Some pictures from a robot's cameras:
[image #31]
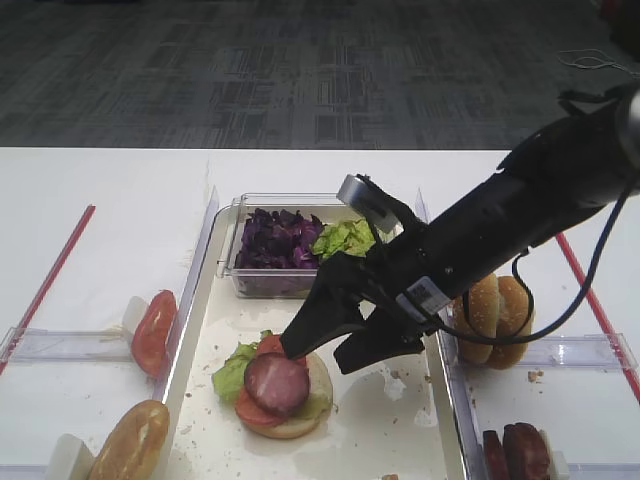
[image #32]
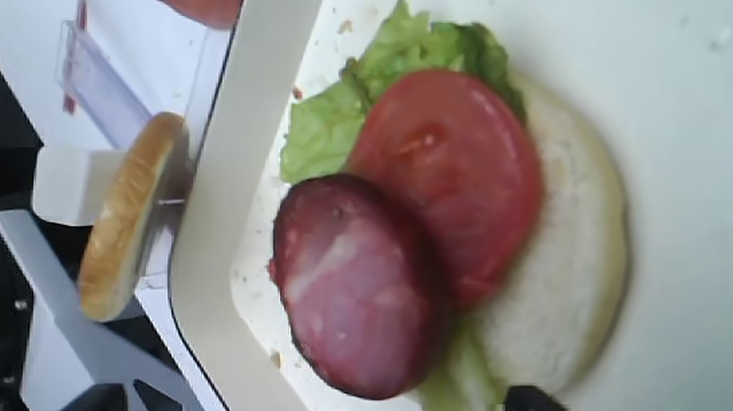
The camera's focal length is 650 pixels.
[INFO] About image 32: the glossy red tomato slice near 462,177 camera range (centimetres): 14.9
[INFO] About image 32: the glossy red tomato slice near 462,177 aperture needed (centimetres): 3.1
